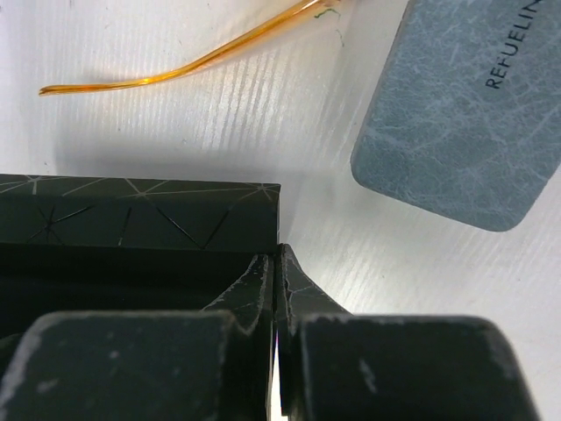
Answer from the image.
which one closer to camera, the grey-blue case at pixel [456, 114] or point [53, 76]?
The grey-blue case at pixel [456, 114], by the look of it.
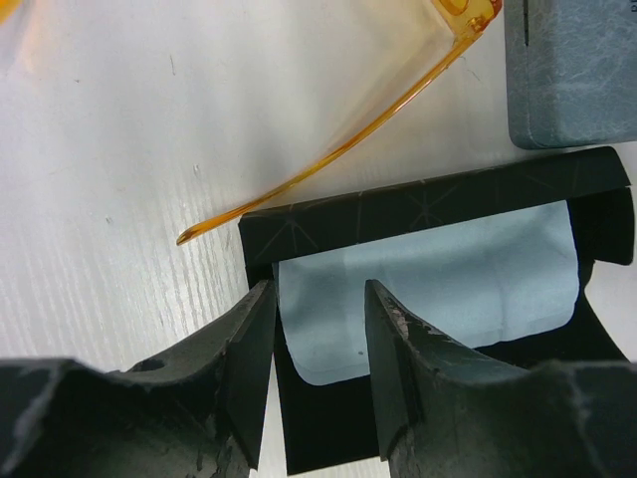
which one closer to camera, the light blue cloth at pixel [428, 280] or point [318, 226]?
Point [318, 226], by the look of it.
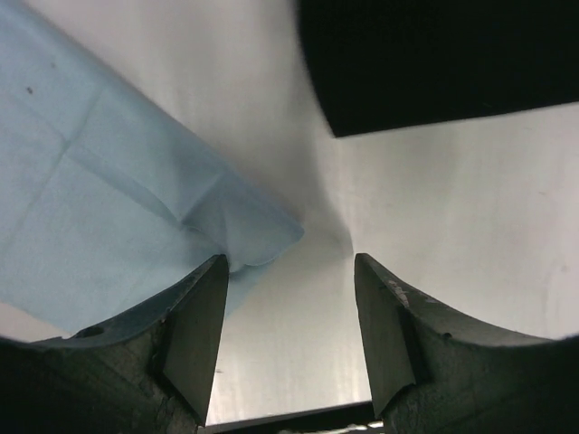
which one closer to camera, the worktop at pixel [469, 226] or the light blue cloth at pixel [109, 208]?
The light blue cloth, by the look of it.
